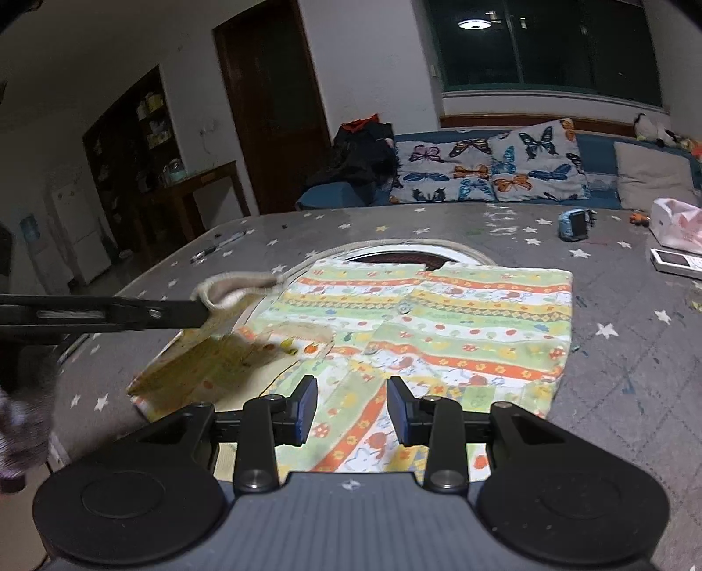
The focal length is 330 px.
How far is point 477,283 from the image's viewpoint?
0.350 meters

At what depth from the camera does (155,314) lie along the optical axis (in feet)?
0.451

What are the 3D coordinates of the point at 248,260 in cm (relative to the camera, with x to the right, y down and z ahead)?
(-18.3, -7.8, 56.1)

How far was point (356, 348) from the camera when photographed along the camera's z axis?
301 millimetres

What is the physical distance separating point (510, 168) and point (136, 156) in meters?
3.982

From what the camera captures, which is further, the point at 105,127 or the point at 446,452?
the point at 105,127

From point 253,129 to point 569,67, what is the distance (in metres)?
2.766

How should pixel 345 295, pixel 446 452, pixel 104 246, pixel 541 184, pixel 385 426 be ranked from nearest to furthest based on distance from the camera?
1. pixel 446 452
2. pixel 385 426
3. pixel 345 295
4. pixel 541 184
5. pixel 104 246

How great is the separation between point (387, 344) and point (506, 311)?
123 mm

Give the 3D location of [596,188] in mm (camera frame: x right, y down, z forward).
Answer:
(1463, -687, 1446)

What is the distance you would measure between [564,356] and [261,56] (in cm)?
297.9

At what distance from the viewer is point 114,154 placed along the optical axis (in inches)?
123.81

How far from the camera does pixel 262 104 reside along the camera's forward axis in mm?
2386

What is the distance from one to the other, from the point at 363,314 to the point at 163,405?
0.745ft

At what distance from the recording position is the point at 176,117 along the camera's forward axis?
2.517 metres

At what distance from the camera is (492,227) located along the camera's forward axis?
475 millimetres

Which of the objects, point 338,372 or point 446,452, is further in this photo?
point 338,372

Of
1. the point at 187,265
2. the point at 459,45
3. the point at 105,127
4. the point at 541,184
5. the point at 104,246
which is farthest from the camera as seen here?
the point at 104,246

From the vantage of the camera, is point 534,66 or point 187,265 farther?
point 534,66

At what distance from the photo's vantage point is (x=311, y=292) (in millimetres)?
414

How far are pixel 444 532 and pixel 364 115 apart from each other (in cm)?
238.6

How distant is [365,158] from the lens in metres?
1.706

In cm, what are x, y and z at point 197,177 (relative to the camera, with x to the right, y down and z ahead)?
(-123.2, -101.4, 227.5)
